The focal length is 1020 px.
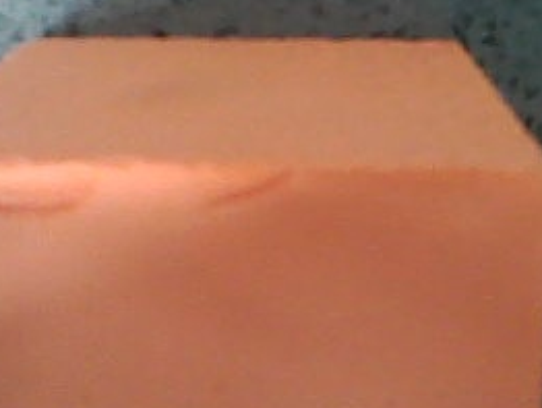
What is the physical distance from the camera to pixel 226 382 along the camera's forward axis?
9.2 cm

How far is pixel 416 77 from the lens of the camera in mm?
119

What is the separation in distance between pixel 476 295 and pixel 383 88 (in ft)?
0.103

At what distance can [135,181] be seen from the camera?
8.7cm

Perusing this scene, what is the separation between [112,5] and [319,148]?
62 mm

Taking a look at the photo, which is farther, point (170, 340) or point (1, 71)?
point (1, 71)

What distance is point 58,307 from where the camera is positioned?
0.090 meters

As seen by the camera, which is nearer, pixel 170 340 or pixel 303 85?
pixel 170 340

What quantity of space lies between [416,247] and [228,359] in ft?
0.063

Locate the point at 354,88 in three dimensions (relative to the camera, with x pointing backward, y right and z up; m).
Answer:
(-0.113, 0.009, 0.013)

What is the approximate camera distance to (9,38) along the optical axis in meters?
0.143

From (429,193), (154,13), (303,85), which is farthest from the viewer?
(154,13)

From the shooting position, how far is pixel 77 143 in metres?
0.092

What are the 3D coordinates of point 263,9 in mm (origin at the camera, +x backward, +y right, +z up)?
(-141, -1, 27)

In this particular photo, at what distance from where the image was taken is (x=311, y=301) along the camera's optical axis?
0.090m

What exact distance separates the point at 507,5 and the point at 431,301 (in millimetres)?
65

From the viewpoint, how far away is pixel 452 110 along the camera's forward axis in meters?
0.104

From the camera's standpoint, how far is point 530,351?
9.1 centimetres

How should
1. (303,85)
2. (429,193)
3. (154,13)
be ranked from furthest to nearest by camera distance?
(154,13), (303,85), (429,193)

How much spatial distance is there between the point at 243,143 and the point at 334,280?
0.048 feet

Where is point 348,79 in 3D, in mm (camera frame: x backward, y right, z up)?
(-117, 9, 14)

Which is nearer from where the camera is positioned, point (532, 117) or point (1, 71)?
point (1, 71)

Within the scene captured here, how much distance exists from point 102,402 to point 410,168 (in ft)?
0.112
